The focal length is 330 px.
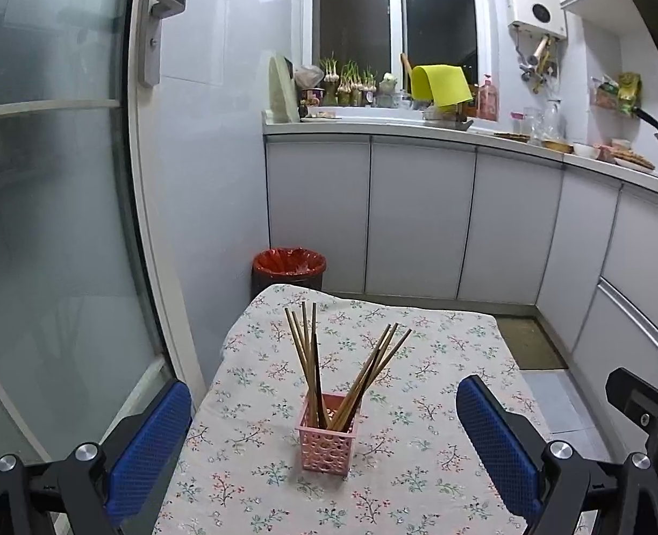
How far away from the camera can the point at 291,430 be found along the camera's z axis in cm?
48.5

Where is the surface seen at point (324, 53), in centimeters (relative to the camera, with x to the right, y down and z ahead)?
(-1.9, -123.5, 162.1)

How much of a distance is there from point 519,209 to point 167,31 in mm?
1311

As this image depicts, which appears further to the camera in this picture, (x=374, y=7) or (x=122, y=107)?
(x=374, y=7)

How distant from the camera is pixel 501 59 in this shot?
4.539 ft

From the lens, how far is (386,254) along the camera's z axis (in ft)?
4.336

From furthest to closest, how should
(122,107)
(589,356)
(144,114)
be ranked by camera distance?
(589,356), (144,114), (122,107)

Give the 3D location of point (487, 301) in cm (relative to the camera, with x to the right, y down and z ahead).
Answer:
(70.1, 14.1, 134.3)

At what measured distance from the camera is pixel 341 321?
775mm

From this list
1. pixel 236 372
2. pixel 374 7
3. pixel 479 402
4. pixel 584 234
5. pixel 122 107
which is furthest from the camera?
pixel 374 7

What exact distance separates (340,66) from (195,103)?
47.49 inches

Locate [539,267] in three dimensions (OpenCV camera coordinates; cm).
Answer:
(92.3, -1.5, 124.4)

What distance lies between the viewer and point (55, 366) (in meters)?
0.245

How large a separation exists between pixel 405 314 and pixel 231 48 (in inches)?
36.34

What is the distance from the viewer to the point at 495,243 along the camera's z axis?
1.238m

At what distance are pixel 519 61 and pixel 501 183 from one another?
0.921 m

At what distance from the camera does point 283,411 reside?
52.3 cm

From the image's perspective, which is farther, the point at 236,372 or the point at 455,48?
the point at 455,48

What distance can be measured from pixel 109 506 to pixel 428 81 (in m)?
1.534

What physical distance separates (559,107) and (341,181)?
51.67 inches

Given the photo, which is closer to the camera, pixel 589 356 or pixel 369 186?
pixel 589 356

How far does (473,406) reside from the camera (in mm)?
96

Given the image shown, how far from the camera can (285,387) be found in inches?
22.67
